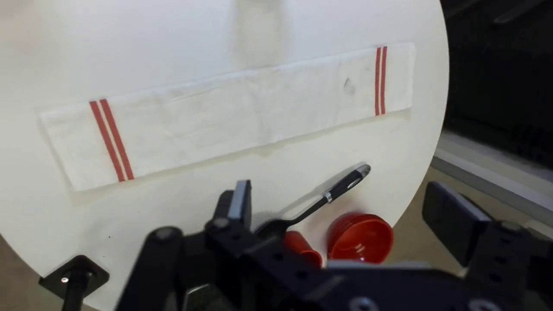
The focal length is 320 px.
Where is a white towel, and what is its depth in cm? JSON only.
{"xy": [127, 136], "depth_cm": 50.8}
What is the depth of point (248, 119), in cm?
57.4
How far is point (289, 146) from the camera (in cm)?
62.6
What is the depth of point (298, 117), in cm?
60.7
